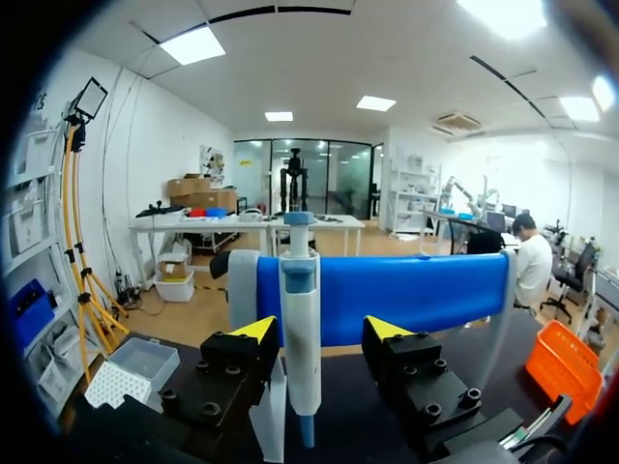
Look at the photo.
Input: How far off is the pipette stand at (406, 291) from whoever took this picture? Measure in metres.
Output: 0.150 metres
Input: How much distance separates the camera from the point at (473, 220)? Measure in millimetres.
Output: 2259 millimetres
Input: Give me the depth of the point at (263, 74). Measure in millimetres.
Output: 2039 millimetres
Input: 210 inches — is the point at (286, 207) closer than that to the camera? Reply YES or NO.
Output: YES
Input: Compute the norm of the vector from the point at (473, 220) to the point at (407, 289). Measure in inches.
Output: 116.8 inches
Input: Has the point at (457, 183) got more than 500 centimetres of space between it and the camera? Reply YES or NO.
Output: NO
